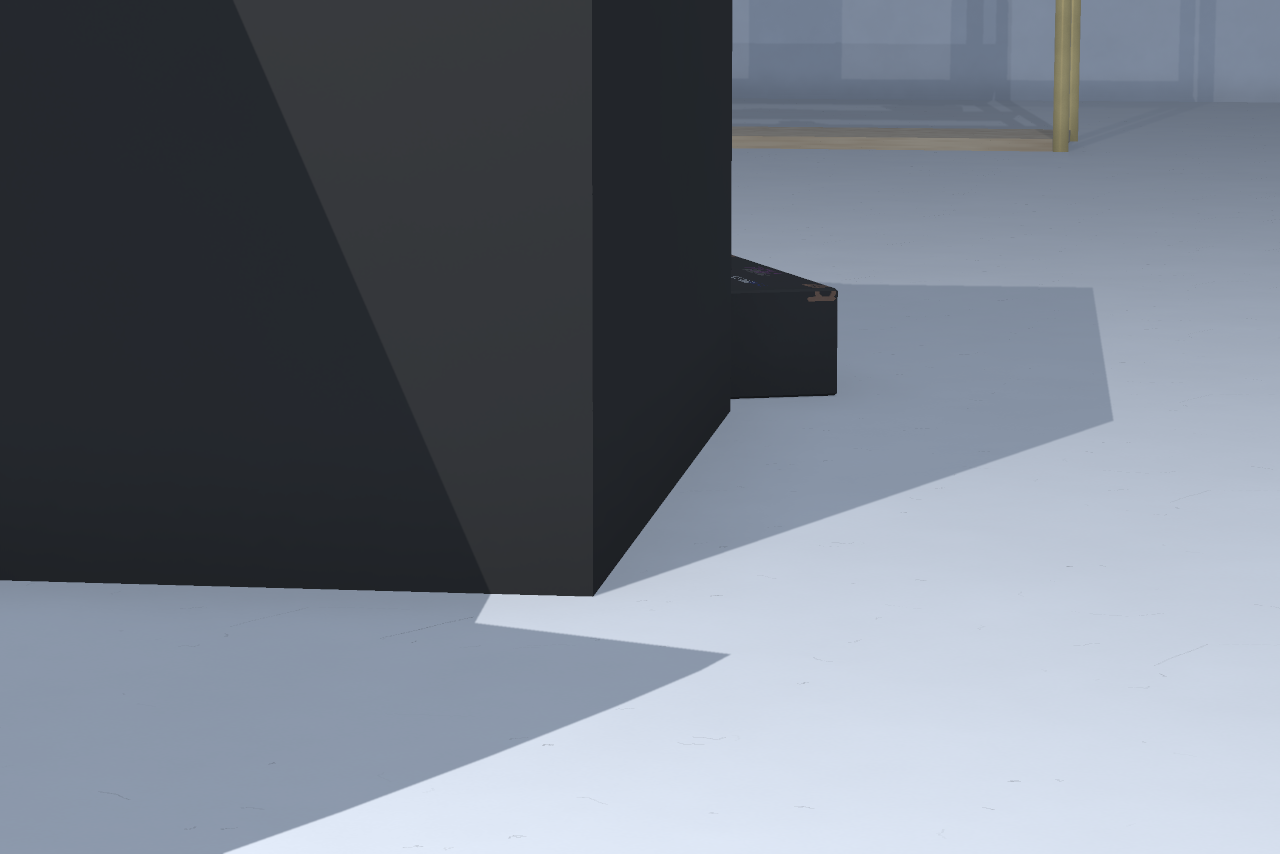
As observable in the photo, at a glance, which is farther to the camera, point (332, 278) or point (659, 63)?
point (659, 63)

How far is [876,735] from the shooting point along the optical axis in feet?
1.801

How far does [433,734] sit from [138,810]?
0.226ft

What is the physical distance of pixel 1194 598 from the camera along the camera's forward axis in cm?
67.2

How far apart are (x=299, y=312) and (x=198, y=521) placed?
0.179 feet

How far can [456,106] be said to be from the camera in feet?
2.170

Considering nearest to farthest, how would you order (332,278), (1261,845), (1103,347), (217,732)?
1. (1261,845)
2. (217,732)
3. (332,278)
4. (1103,347)

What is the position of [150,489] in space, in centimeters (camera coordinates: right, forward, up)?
(-11.3, 68.4, -1.4)

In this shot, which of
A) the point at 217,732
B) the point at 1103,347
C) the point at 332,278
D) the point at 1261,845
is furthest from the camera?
the point at 1103,347

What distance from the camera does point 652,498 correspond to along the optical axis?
0.774 metres

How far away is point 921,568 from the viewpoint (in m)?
0.706

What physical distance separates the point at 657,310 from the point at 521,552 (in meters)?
0.123

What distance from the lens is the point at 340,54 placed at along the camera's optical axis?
0.663m

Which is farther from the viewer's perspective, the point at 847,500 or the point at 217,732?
the point at 847,500

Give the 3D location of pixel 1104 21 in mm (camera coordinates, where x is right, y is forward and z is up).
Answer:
(553, 3537, 483)

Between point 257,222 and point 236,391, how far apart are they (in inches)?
1.54

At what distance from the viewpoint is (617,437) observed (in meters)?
0.708

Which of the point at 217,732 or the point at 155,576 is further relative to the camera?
the point at 155,576

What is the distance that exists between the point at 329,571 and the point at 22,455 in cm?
7.7

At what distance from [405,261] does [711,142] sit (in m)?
0.245

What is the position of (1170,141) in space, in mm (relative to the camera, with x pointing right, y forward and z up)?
(471, 2636, 253)

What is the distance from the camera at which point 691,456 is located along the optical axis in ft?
2.822

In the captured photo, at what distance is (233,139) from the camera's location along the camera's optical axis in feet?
2.196
